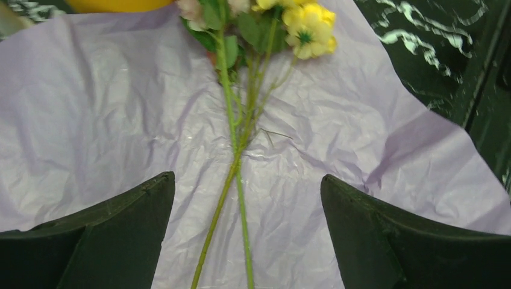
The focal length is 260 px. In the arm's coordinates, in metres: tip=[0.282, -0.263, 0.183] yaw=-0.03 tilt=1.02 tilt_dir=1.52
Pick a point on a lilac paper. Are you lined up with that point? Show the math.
Lilac paper: pixel (112, 114)
Where the gripper would land if lowered vertically: (243, 181)
Error right in the image ≈ -0.138 m
Error up in the image ≈ 0.069 m
Image right, in the arm's axes = (cos(yaw), sin(yaw)) = (cos(-0.03), sin(-0.03)) = (1.000, -0.030)
Image up, in the arm's axes = (-sin(yaw), cos(yaw)) = (0.030, 1.000)
Move = error right * image right + error up * image up = -0.138 * (1.000, -0.030) + 0.069 * (0.030, 1.000) = (-0.136, 0.073) m
Goal = tip + move = (0.282, -0.263) + (-0.136, 0.073) = (0.146, -0.190) m
Distance to move = sqrt((-0.136)^2 + 0.073^2) = 0.154 m
Lined up (within 0.02 m)? 0.154 >= 0.02, so no
